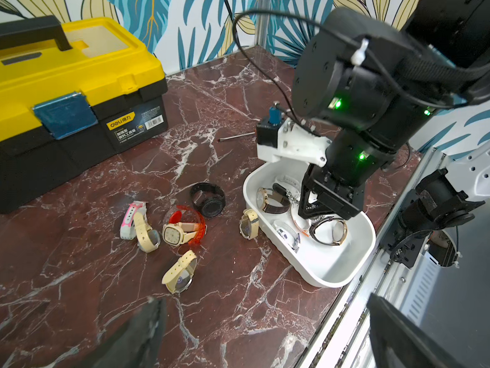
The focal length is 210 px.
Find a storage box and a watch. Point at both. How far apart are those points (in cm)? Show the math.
Storage box: at (67, 86), depth ~ 32.1 cm
Watch: at (211, 206), depth ~ 40.1 cm
Gap across the image ~ 26.9 cm
Depth gap = 40.1 - 32.1 = 8.0 cm
Straight-line distance = sqrt(gap across the image**2 + depth gap**2) = sqrt(26.9**2 + 8.0**2) = 28.1 cm
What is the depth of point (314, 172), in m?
0.233
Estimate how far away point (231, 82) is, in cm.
67.7
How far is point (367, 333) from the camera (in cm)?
35.2
